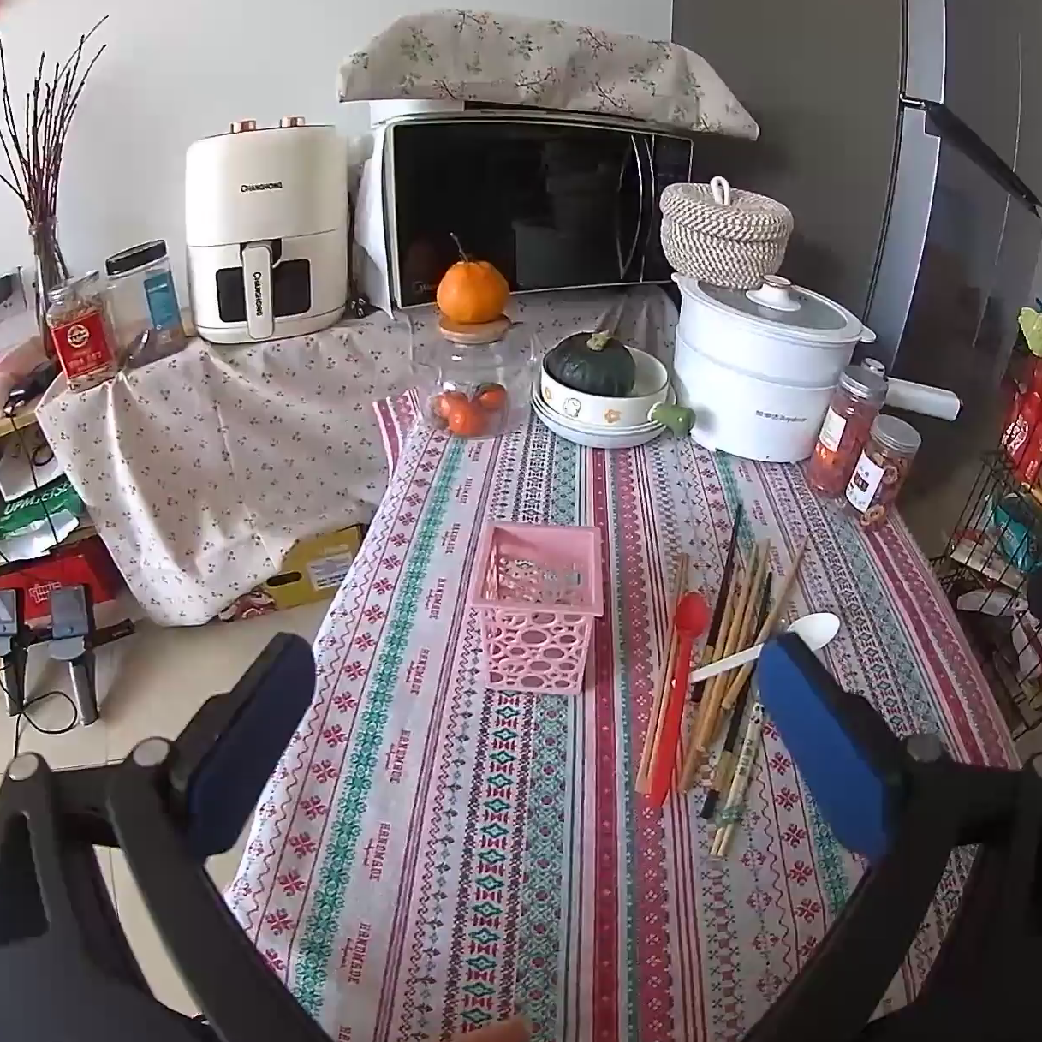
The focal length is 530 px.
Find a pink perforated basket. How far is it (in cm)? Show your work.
Location: (536, 578)
Edges: (531, 691), (540, 525)
Apparent span = √((540 - 531)² + (691 - 525)²) = 166 px
Physical span ≈ 11.6 cm
Distance from the camera = focal length · physical span / apparent span = 530 · 11.6 / 166 = 37.0 cm
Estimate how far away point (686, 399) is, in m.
0.600
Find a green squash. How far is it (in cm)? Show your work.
Location: (588, 361)
Edges: (546, 355), (635, 369)
Apparent span = √((635 - 546)² + (369 - 355)²) = 90 px
Physical span ≈ 10.1 cm
Distance from the camera = focal length · physical span / apparent span = 530 · 10.1 / 90 = 59.5 cm
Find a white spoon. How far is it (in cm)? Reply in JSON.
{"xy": [816, 628], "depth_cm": 38.1}
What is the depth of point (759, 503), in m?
0.531
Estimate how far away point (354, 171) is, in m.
0.600
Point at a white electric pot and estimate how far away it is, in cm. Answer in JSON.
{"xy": [759, 361], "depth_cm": 50.1}
